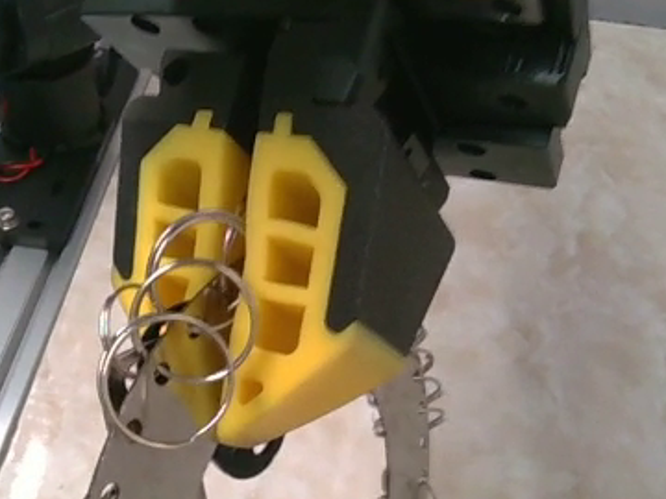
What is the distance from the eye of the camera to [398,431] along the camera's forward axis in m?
0.19

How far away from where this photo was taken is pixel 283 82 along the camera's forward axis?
0.433 feet

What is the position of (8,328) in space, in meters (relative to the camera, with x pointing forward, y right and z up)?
(0.375, -0.175, -0.042)

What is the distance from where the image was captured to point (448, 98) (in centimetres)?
15.4

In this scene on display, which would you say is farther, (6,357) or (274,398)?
(6,357)

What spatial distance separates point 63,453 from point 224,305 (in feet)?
0.77

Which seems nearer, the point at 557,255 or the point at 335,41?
the point at 335,41

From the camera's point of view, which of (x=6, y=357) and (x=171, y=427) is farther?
(x=6, y=357)

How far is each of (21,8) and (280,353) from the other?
1.009ft

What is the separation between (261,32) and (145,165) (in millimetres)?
35

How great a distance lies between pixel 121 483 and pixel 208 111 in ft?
0.23

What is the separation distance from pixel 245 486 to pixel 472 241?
0.22 metres

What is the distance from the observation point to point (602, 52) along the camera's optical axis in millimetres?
645

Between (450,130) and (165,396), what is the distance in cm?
8.5

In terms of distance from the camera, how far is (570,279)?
0.46 m

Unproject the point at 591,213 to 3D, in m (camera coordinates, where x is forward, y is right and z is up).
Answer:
(0.501, 0.169, 0.023)

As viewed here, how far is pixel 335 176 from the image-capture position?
0.419 feet

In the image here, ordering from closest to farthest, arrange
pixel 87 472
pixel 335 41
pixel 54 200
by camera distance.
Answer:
1. pixel 335 41
2. pixel 87 472
3. pixel 54 200

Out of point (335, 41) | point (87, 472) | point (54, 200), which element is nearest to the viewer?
point (335, 41)

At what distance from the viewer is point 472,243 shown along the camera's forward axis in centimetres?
46.7

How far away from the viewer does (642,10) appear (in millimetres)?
742

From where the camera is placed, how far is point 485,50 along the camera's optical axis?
0.474 feet

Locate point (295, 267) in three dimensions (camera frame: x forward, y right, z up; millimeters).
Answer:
(137, -7, -3)
